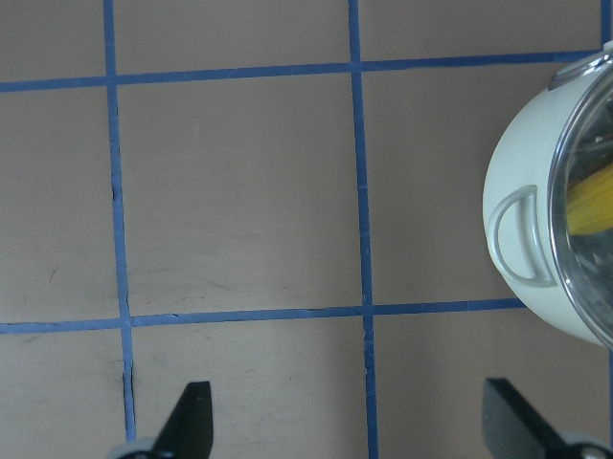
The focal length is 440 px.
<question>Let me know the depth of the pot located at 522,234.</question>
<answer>roughly 32.1 centimeters</answer>
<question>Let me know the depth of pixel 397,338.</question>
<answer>roughly 43.3 centimeters</answer>
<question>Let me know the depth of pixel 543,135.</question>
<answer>roughly 31.6 centimeters</answer>
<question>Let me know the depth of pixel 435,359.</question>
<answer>roughly 43.3 centimeters</answer>
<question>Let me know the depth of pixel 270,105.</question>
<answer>roughly 43.0 centimeters</answer>
